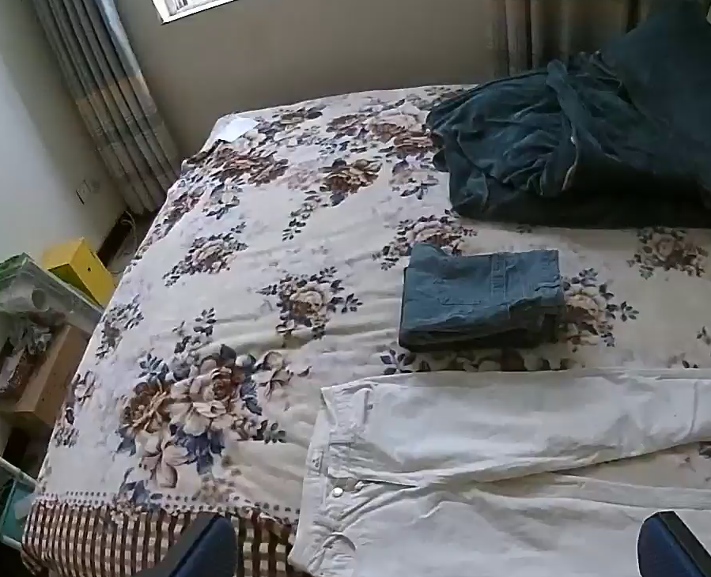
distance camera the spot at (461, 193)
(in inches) 47in
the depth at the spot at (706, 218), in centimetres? 100cm
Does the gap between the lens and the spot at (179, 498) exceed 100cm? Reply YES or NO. NO
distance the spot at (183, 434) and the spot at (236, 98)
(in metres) 1.72m
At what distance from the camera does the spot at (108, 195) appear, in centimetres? 240cm
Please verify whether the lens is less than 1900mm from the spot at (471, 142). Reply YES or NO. YES
